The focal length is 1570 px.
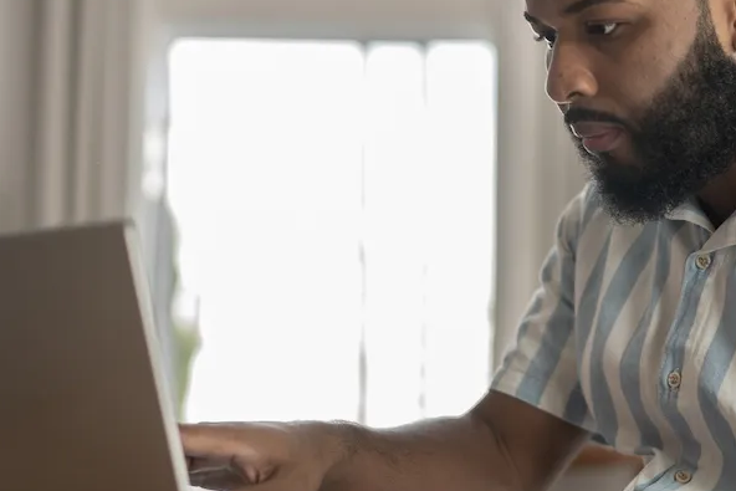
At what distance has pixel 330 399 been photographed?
534 centimetres

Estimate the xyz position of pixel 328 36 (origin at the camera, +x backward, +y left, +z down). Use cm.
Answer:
(-535, 13, -71)

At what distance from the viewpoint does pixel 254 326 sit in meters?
5.37

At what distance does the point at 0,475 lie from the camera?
104 centimetres

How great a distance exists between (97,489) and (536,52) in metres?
4.03

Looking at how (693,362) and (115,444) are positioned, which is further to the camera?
(693,362)

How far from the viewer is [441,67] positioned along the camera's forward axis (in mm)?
5355

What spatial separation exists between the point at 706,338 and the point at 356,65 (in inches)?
163

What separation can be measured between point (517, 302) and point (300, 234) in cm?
90

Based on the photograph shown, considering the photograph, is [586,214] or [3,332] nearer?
[3,332]

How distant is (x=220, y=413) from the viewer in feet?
17.4

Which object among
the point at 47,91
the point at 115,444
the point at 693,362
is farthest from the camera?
the point at 47,91

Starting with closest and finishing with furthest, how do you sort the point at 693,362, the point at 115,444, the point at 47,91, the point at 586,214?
the point at 115,444, the point at 693,362, the point at 586,214, the point at 47,91

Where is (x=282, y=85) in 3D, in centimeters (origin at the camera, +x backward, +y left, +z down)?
(-539, 29, -55)

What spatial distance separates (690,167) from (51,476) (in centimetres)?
65

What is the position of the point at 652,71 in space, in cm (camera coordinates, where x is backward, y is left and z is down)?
(-138, -25, -15)

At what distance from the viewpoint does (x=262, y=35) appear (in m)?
5.34

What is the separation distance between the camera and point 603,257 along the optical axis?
5.09 feet

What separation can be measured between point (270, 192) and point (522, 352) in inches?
150

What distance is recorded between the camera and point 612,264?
5.03 feet

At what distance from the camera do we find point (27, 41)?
5092 millimetres

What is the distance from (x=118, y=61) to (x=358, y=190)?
3.10 feet
